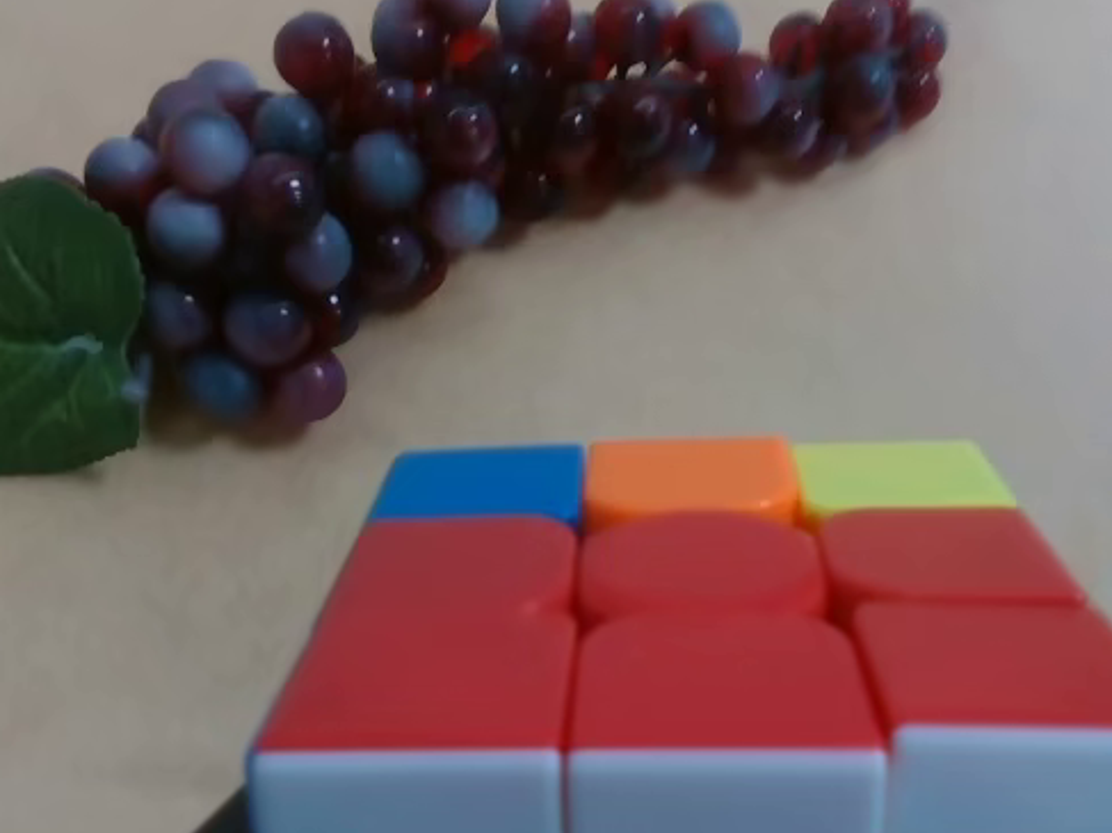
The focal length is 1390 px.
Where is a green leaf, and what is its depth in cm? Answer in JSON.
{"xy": [21, 332], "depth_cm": 29.6}
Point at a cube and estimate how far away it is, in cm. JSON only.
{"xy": [722, 726], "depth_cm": 8.1}
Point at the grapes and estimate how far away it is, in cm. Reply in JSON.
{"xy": [514, 135], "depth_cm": 35.2}
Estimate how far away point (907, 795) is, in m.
0.08
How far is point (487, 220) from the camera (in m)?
0.35
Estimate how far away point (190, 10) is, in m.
0.38
